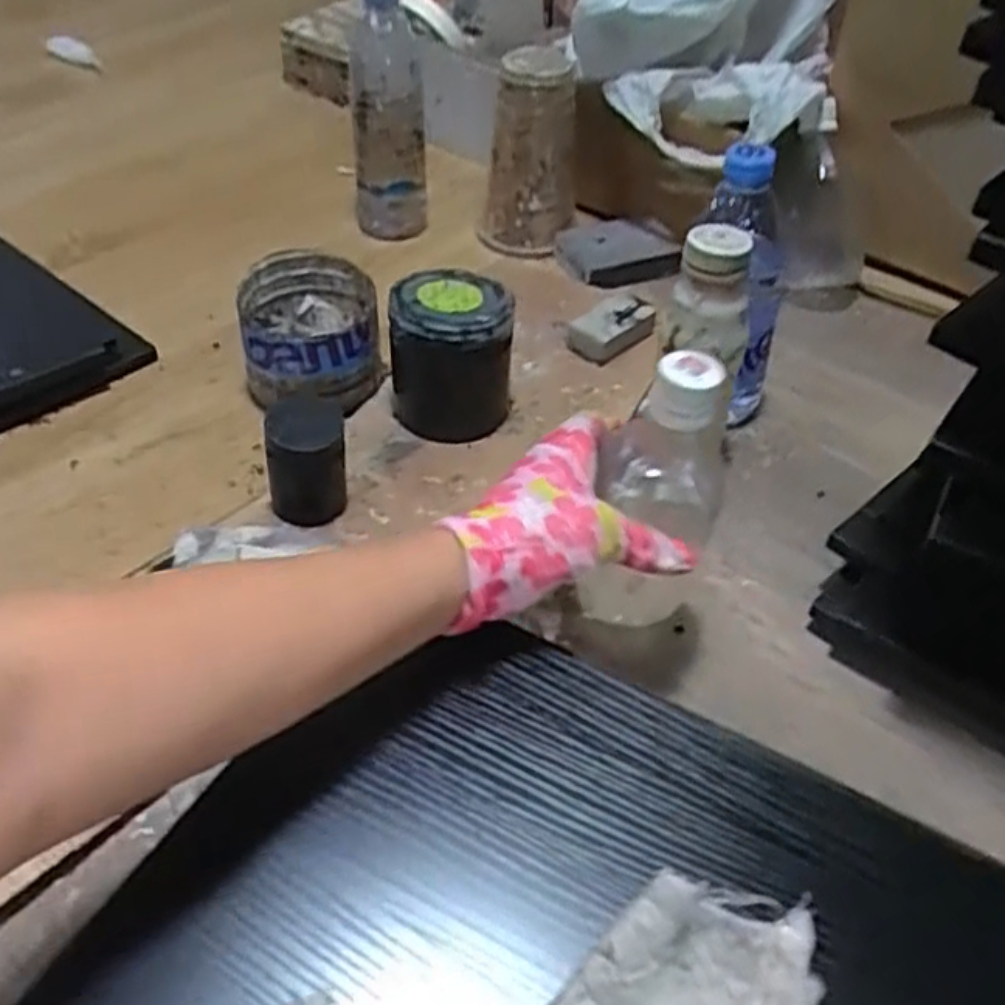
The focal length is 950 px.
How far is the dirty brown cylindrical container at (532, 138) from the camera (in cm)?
83.7
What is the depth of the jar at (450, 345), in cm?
67.4
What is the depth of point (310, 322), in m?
0.661
